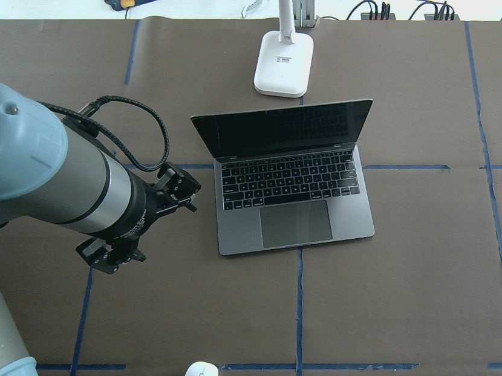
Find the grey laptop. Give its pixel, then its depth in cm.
(252, 152), 89.5 cm
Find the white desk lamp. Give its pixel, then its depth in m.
(283, 66), 0.966 m
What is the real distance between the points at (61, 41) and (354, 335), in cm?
96.5
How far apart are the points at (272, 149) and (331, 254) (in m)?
0.260
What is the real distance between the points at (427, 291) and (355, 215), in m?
0.200
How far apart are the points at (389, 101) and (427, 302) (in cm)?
45.6
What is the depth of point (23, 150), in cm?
26.3
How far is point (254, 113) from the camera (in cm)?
91.0
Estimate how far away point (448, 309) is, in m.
0.794
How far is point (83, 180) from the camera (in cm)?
32.5
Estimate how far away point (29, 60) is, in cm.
98.6
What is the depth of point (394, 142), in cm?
92.5
